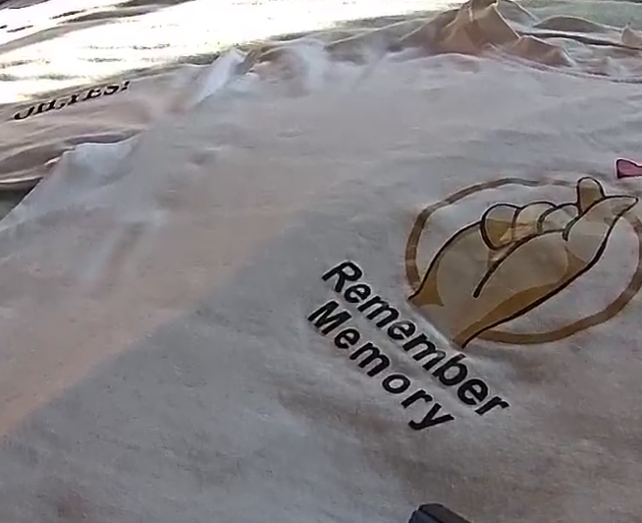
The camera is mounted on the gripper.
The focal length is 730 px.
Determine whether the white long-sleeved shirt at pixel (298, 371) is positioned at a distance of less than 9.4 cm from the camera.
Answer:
nope
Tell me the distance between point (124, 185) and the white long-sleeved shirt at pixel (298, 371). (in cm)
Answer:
roughly 16.7 cm
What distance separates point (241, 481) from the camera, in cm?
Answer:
roughly 17.6 cm
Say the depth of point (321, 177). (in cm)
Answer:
roughly 28.9 cm
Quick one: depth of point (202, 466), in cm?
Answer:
roughly 18.2 cm
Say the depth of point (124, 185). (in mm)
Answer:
roughly 332 mm
